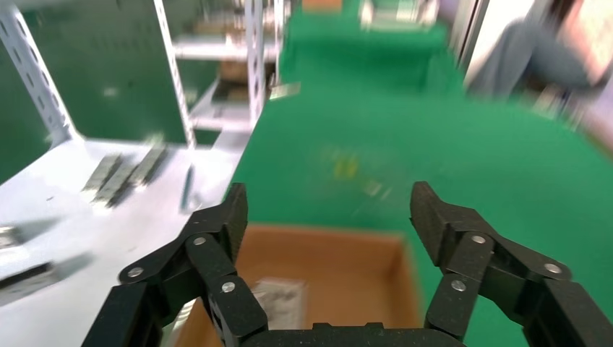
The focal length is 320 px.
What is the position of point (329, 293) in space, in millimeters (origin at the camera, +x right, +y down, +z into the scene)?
(23, 117, 314)

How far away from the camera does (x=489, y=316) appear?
30.7cm

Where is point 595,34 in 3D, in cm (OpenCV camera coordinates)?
(134.3, -66.8, 145.9)

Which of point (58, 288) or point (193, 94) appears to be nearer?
point (58, 288)

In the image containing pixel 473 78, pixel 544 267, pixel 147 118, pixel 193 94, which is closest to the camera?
pixel 544 267

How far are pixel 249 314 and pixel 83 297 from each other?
487 millimetres

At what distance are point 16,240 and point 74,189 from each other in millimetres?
134

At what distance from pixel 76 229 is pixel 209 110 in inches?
45.05

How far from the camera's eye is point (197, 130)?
1891mm

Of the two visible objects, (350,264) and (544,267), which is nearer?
(544,267)

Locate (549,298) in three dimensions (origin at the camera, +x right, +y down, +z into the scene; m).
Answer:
(0.068, 0.034, 0.087)

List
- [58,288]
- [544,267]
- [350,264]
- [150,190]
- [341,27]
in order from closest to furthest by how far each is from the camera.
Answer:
[544,267]
[350,264]
[58,288]
[150,190]
[341,27]

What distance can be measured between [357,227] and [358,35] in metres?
0.908

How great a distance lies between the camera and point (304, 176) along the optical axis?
0.468m

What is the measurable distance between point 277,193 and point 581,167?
0.497 meters

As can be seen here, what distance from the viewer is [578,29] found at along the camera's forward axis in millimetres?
1463

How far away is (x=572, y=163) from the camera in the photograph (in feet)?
1.692

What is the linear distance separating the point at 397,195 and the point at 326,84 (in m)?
0.854

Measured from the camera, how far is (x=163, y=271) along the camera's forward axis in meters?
0.100

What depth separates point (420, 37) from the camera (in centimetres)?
109.3

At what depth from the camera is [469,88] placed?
163.7 centimetres

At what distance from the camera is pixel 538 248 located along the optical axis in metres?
0.378

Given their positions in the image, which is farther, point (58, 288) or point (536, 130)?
point (536, 130)
